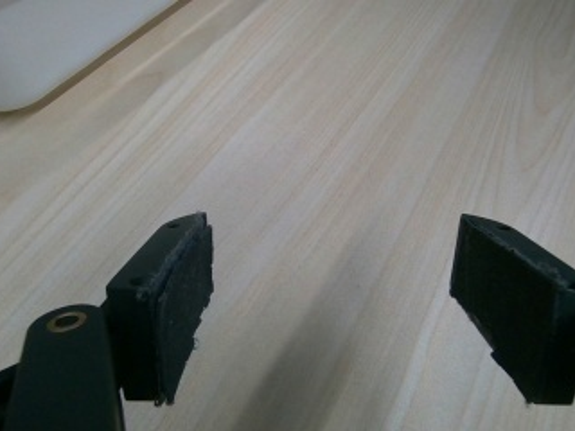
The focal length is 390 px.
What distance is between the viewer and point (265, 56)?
197 millimetres

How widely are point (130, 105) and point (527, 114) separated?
0.197 metres

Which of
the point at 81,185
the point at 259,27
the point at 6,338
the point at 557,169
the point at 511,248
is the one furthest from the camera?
the point at 259,27

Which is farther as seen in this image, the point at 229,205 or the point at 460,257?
the point at 229,205

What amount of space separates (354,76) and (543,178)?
104mm

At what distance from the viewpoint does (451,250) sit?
15.8cm

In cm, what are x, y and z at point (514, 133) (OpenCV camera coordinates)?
(11.4, -4.1, 19.1)

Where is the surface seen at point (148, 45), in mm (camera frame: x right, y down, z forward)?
(-68, -83, 192)

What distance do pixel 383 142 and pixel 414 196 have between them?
3.0cm

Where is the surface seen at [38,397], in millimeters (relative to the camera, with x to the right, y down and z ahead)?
(-32, 23, 51)

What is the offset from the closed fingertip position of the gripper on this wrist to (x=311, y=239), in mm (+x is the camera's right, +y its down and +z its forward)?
(-3, 2, 41)

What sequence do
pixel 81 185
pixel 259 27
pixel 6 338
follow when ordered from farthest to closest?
pixel 259 27 → pixel 81 185 → pixel 6 338

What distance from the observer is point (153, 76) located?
0.184m

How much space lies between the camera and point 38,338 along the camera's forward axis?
6.2 cm

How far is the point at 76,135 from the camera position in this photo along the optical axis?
0.165 metres

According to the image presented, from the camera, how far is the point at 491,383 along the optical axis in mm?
136

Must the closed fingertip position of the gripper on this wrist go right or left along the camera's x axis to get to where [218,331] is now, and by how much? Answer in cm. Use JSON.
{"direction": "left", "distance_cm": 3.7}

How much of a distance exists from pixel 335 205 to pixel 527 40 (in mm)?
171

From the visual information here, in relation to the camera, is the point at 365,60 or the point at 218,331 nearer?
the point at 218,331

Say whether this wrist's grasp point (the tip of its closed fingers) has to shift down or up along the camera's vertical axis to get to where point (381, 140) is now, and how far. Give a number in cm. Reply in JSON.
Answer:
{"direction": "up", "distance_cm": 4.2}

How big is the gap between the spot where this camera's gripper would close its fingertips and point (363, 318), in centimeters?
4.5

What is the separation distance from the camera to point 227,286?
14.3cm

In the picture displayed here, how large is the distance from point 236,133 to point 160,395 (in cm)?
12.4

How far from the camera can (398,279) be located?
15.0 centimetres

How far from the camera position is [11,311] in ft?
0.432

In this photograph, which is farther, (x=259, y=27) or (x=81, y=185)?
(x=259, y=27)

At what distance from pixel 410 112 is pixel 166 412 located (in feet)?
0.540
